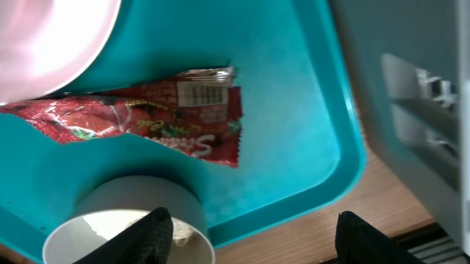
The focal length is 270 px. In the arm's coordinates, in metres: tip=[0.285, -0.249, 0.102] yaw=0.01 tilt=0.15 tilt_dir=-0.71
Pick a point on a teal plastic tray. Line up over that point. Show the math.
Teal plastic tray: at (195, 24)
Where the gripper would land: (239, 111)
Offset right in the image ≈ -0.024 m
Offset up in the image ≈ 0.047 m
Image right, in the arm's axes = (cos(yaw), sin(yaw)) = (cos(0.01), sin(0.01)) = (1.000, 0.010)
Image up, in the arm's axes = (-sin(yaw), cos(yaw)) = (-0.010, 1.000)
Move = offset right × image right + offset up × image up = -0.024 × (1.000, 0.010) + 0.047 × (-0.010, 1.000) = (-0.024, 0.047) m
Goal = tip + move = (0.285, -0.249) + (-0.024, 0.047) = (0.261, -0.202) m
Length of the move = √((-0.024)² + 0.047²) = 0.053 m
Lined up to begin with (within 0.02 m)? 0.053 ≥ 0.02, so no
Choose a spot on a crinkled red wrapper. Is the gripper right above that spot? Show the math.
Crinkled red wrapper: at (181, 111)
Where the gripper would land: (239, 111)
Offset right in the image ≈ -0.034 m
Offset up in the image ≈ 0.003 m
Image right, in the arm's axes = (cos(yaw), sin(yaw)) = (cos(0.01), sin(0.01)) = (1.000, 0.010)
Image up, in the arm's axes = (-sin(yaw), cos(yaw)) = (-0.010, 1.000)
Move = offset right × image right + offset up × image up = -0.034 × (1.000, 0.010) + 0.003 × (-0.010, 1.000) = (-0.034, 0.003) m
Goal = tip + move = (0.285, -0.249) + (-0.034, 0.003) = (0.251, -0.246) m
Length of the move = √((-0.034)² + 0.003²) = 0.034 m
Lined up (within 0.02 m)? 0.034 ≥ 0.02, so no
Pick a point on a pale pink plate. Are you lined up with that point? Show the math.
Pale pink plate: at (54, 14)
Where the gripper would land: (239, 111)
Offset right in the image ≈ -0.094 m
Offset up in the image ≈ 0.056 m
Image right, in the arm's axes = (cos(yaw), sin(yaw)) = (cos(0.01), sin(0.01)) = (1.000, 0.010)
Image up, in the arm's axes = (-sin(yaw), cos(yaw)) = (-0.010, 1.000)
Move = offset right × image right + offset up × image up = -0.094 × (1.000, 0.010) + 0.056 × (-0.010, 1.000) = (-0.095, 0.055) m
Goal = tip + move = (0.285, -0.249) + (-0.095, 0.055) = (0.190, -0.194) m
Length of the move = √((-0.095)² + 0.055²) = 0.110 m
Lined up (within 0.02 m)? 0.110 ≥ 0.02, so no
